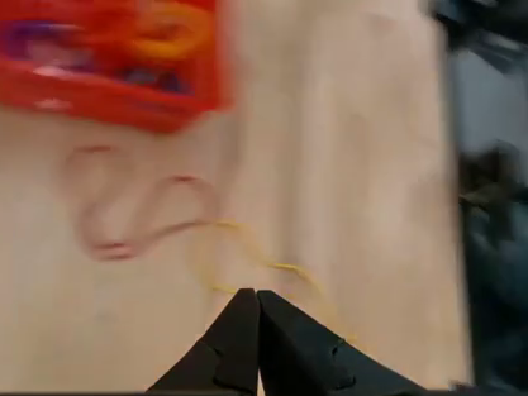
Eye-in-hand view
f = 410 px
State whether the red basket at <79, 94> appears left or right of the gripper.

Hmm, left.

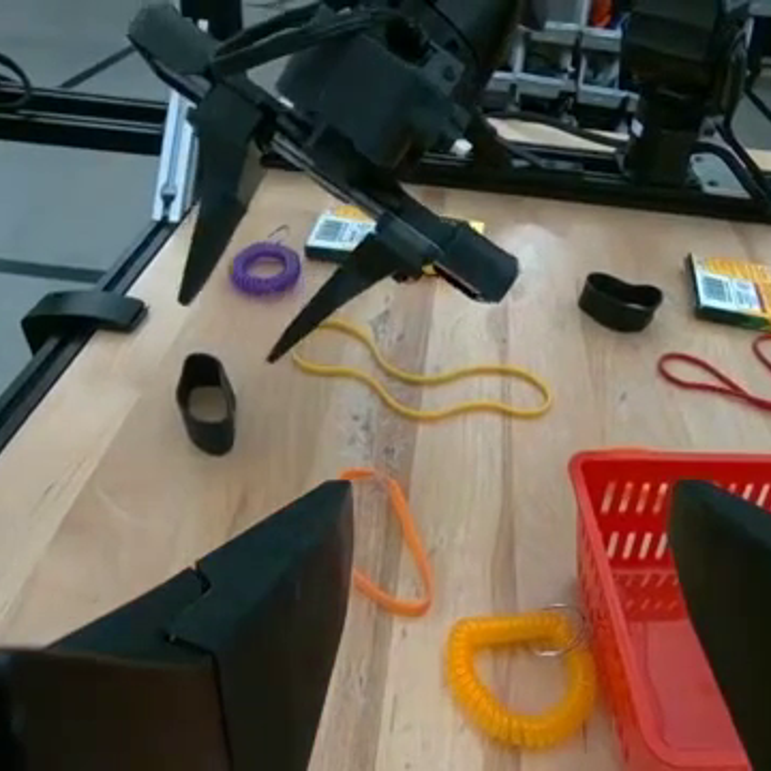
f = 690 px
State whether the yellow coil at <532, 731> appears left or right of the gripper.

Hmm, right.

